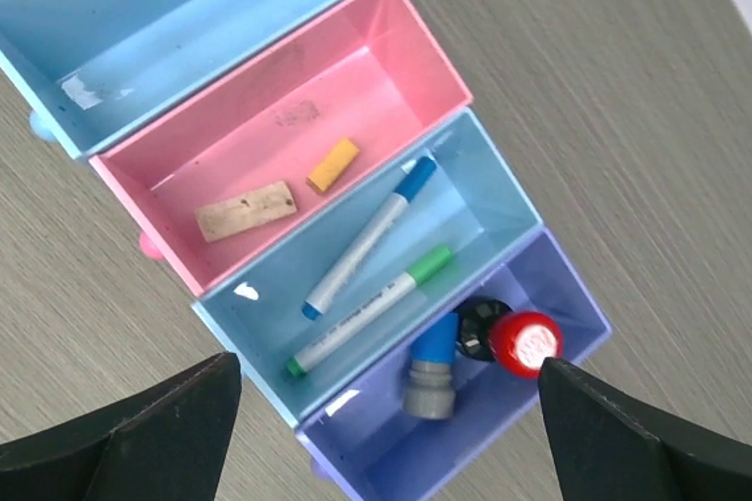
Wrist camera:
Along the approach direction, how far is the blue cap located at column 419, row 173 past the fingertips in centimeters? Tell me briefly. Approximately 18.1 cm.
How far apart sideways are the gripper tips and the pink bin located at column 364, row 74, and in what direction in centimeters? Tell me briefly. I'd say 1.9 cm to the left.
Sideways, where's the blue cap located at column 419, row 173 compared to the fingertips in centimeters? Tell me briefly. I'd say 1.6 cm to the right.
Robot, how far forward along the tool axis is the pink bin from your fingertips in centimeters? Tell me briefly. 22.8 cm from the fingertips.
